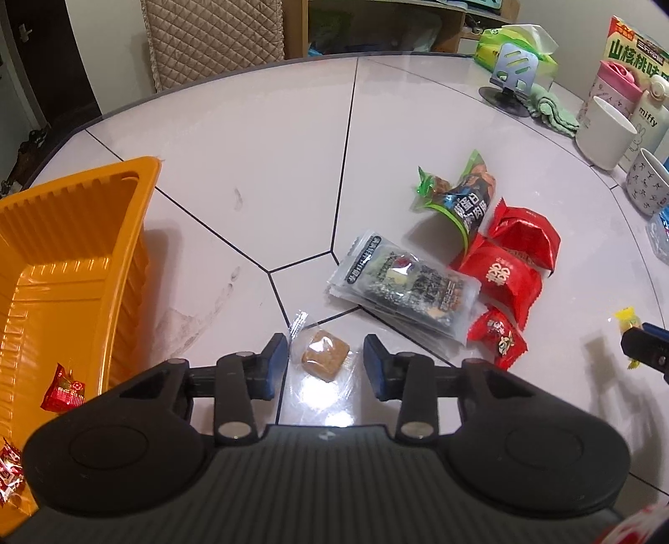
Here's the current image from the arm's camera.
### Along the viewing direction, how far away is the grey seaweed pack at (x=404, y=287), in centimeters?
17.2

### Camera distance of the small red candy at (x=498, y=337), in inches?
6.3

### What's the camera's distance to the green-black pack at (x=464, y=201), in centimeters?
20.4

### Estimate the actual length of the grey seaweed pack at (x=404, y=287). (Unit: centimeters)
8.4

